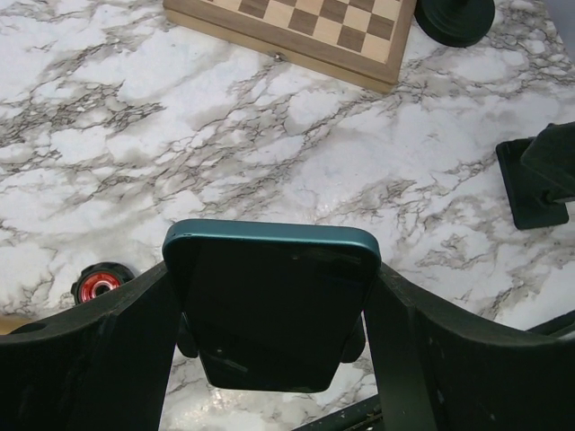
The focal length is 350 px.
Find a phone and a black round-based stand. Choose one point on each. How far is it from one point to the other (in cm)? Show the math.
Phone: at (278, 292), depth ≈ 12.9 cm
Black round-based stand: at (455, 22), depth ≈ 45.7 cm
Gap in the image plane ≈ 36.2 cm
Depth gap = 45.7 − 12.9 = 32.8 cm
Distance = √(gap in the image plane² + depth gap²) = √(36.2² + 32.8²) = 48.8 cm
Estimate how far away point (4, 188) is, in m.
0.364
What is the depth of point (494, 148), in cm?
44.8
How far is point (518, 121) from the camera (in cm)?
46.0
